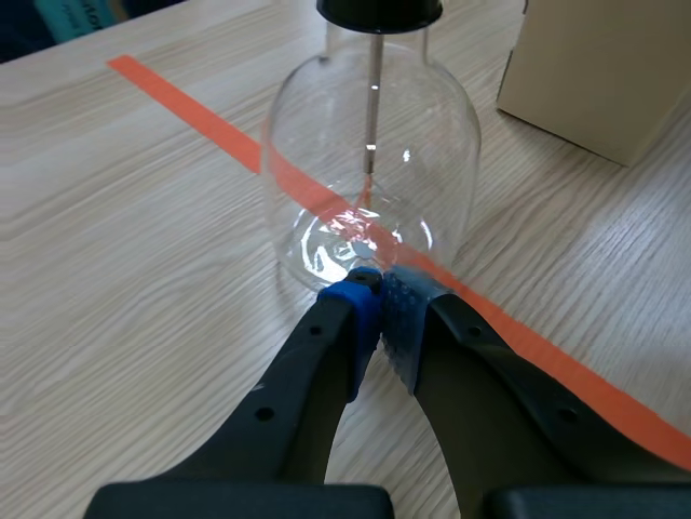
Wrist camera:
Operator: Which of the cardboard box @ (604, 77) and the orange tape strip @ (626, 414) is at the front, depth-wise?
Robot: The orange tape strip.
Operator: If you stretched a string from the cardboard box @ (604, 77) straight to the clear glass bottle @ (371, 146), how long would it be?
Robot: About 177 mm.
